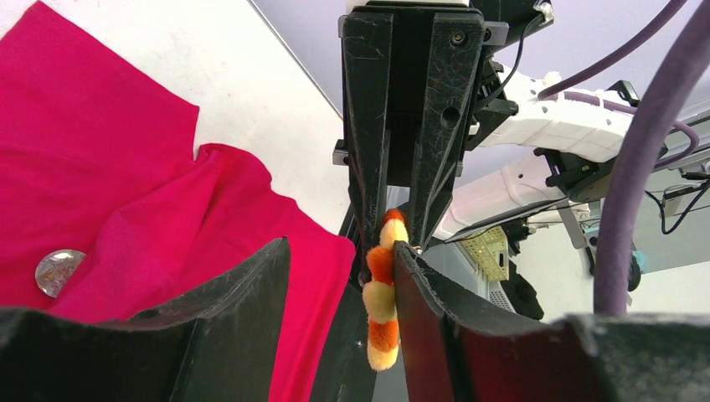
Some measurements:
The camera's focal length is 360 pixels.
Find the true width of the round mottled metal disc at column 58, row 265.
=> That'd be about 2.5 cm.
